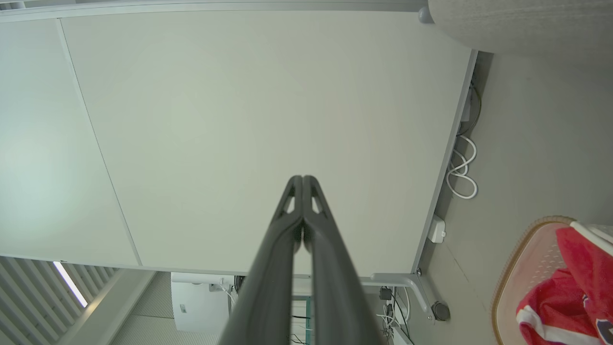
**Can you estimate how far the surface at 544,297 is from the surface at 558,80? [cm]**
Just about 42.8 centimetres.

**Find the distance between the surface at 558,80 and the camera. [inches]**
Maybe 17.9 inches.

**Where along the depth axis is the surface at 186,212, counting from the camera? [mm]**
Roughly 871 millimetres.

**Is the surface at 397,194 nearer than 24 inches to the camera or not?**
nope

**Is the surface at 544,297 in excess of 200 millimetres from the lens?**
yep

